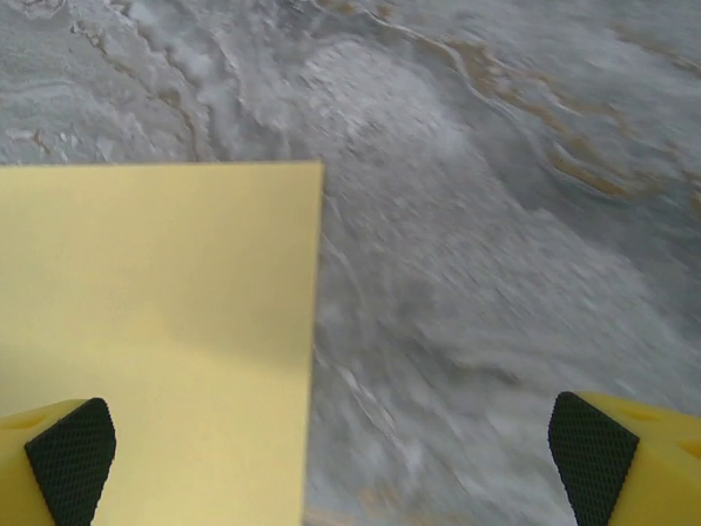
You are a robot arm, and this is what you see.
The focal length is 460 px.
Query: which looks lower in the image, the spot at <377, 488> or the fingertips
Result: the spot at <377, 488>
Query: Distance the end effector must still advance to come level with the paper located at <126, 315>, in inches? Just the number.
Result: 3.0
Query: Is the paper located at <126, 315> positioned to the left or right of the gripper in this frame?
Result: left
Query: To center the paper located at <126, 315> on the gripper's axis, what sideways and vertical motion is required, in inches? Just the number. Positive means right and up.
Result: -3.0, -1.0
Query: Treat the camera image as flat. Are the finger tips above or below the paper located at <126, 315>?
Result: below
